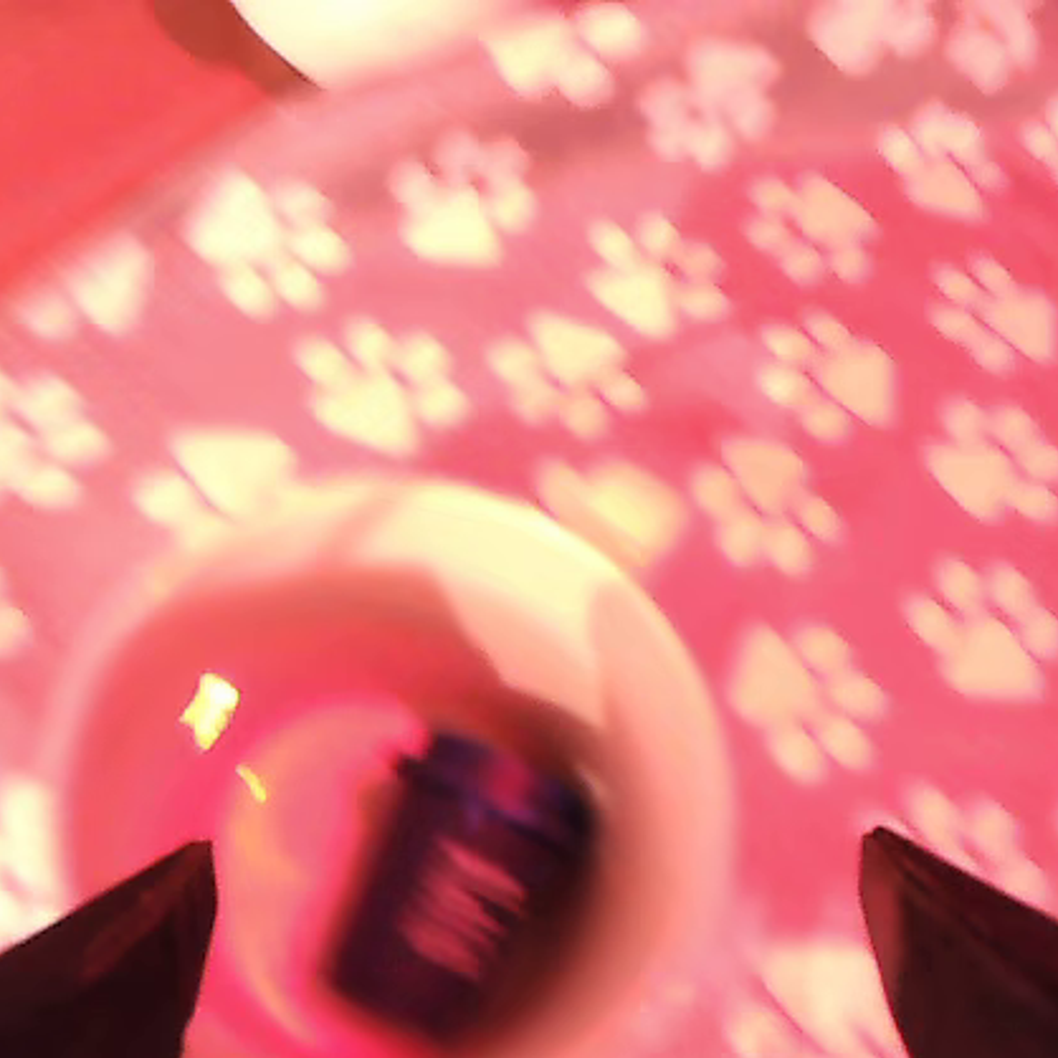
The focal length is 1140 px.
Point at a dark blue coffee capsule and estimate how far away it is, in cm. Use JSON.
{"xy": [487, 836], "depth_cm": 18.2}
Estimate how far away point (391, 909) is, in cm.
18.3
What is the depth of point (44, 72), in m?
0.271
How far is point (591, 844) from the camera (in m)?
0.185
